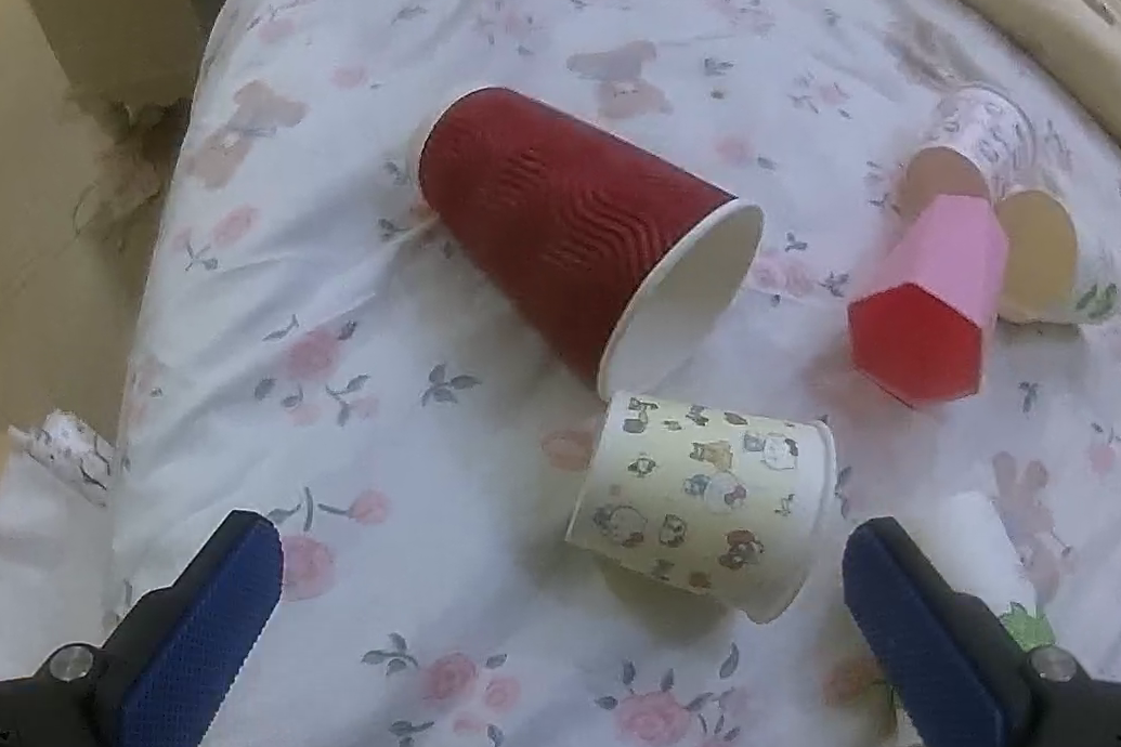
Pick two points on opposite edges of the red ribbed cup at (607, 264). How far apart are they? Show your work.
Physical span ≈ 13.6 cm
Opposite edges: (416, 167), (715, 319)
Apparent span = √((715 - 416)² + (319 - 167)²) = 335 px
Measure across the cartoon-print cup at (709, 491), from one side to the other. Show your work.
Physical span ≈ 5.7 cm
Opposite edges: (677, 587), (736, 413)
Apparent span = √((736 - 677)² + (587 - 413)²) = 184 px
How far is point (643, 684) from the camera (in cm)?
20.3
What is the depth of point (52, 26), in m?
0.63
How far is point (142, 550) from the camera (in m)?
0.19
